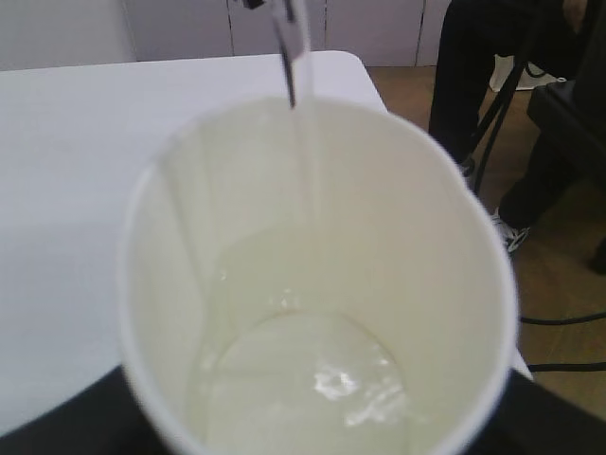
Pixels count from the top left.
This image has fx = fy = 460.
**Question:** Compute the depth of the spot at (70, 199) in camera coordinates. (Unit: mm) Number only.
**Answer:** 324

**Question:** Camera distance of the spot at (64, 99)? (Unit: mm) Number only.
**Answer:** 432

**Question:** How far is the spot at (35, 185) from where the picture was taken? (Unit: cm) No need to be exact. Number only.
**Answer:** 34

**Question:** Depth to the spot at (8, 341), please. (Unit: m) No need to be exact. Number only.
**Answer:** 0.24

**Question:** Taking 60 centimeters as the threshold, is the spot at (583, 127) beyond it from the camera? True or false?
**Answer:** false

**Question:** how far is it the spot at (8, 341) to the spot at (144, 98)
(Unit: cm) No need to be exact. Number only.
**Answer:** 26

